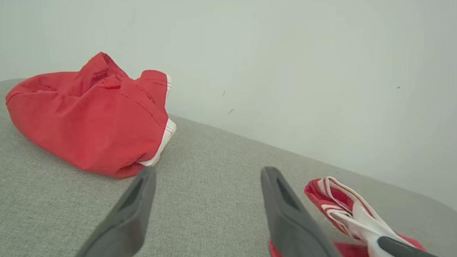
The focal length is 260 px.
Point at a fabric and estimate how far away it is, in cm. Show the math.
Location: (90, 113)
Opposite edges: (16, 85), (171, 137)
Size in pixels = sqrt((171 - 16)^2 + (137 - 85)^2) = 163 px
Physical size: about 17.1 cm
Distance from the camera = focal length * physical size / size in pixels = 260 * 17.1 / 163 = 27.3 cm
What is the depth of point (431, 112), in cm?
66.1
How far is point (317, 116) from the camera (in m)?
0.65
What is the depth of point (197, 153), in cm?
37.7
